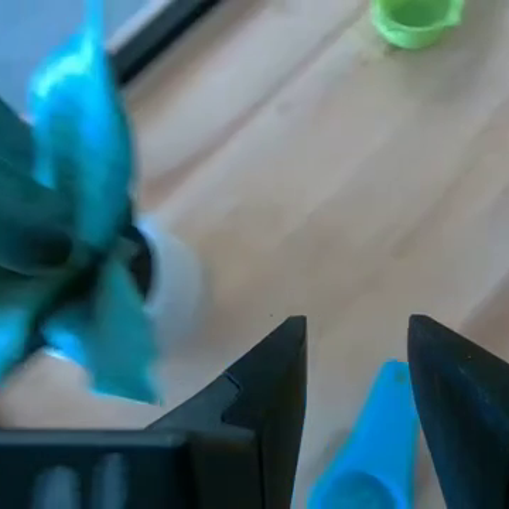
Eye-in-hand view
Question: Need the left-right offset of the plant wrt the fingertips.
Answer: left 0.150 m

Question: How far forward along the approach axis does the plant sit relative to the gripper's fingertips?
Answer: roughly 0.091 m

